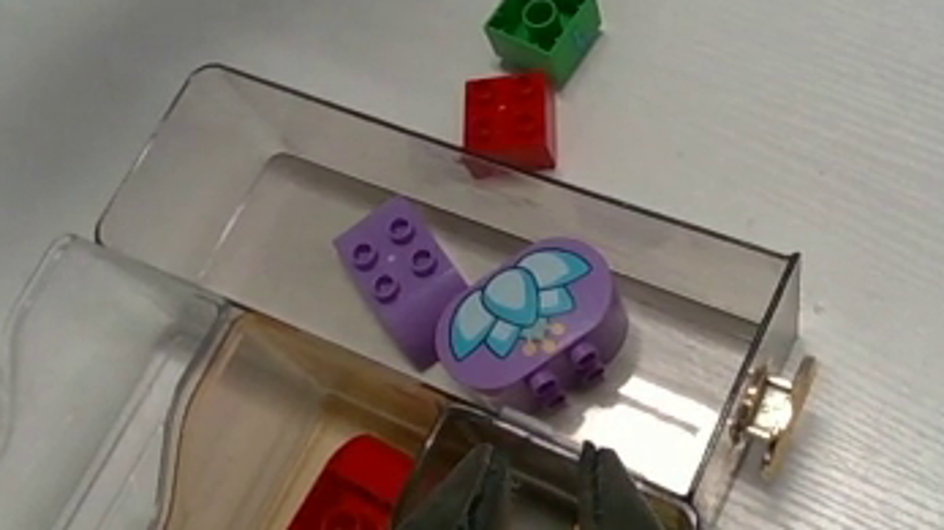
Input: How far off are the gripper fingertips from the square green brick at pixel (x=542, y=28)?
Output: 28.9 centimetres
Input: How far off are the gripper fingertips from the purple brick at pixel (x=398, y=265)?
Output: 24.3 centimetres
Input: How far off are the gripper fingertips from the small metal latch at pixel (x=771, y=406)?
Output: 18.6 centimetres
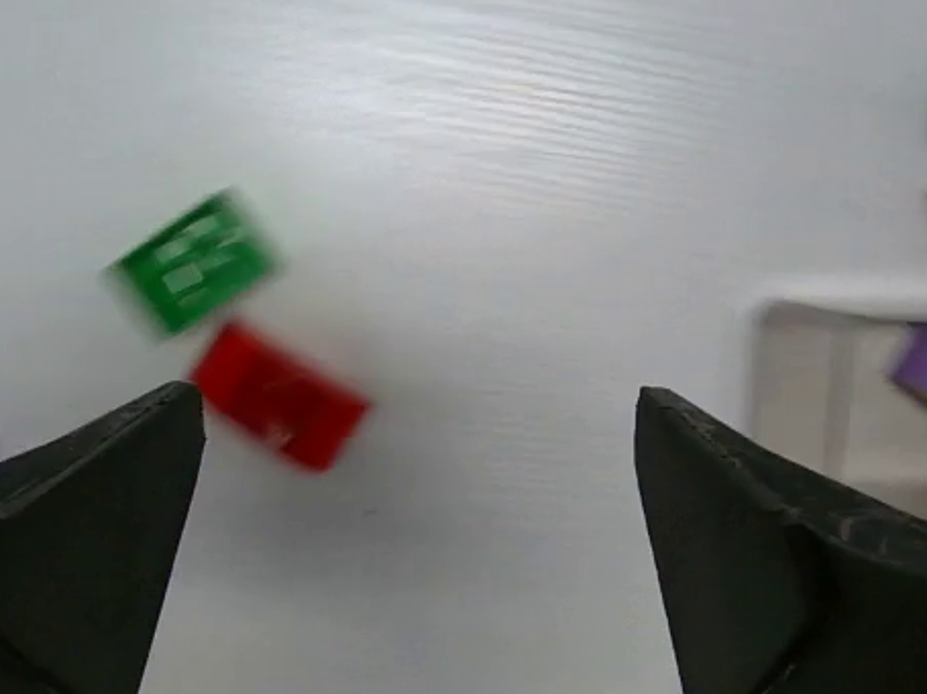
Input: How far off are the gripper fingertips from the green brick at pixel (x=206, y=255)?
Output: 15.3 centimetres
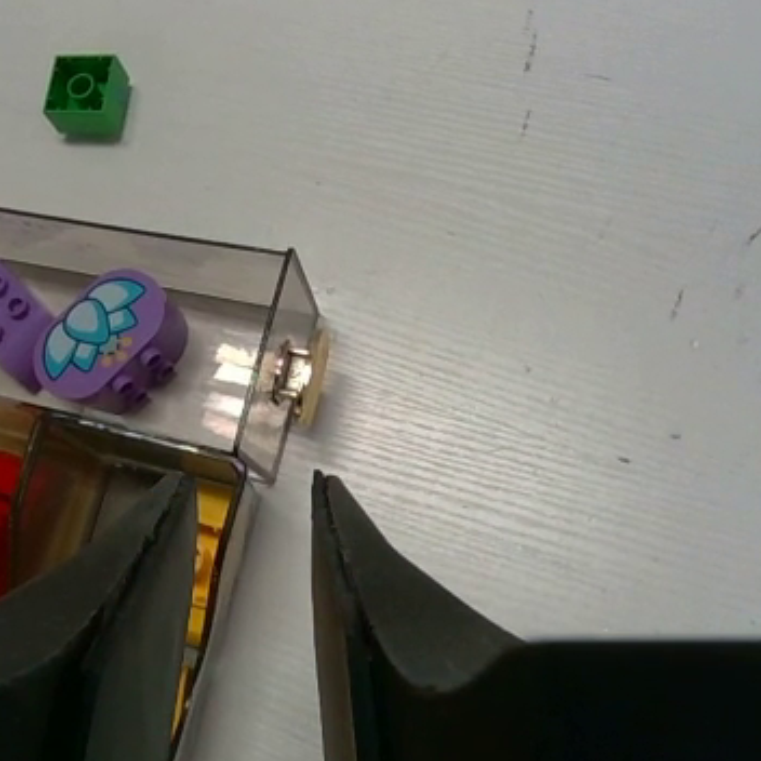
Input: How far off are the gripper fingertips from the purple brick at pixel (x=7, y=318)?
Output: 26.1 centimetres
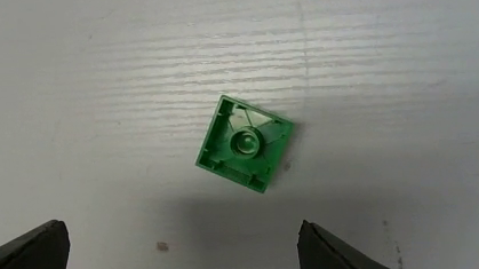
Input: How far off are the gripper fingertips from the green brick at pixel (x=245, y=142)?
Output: 5.8 centimetres
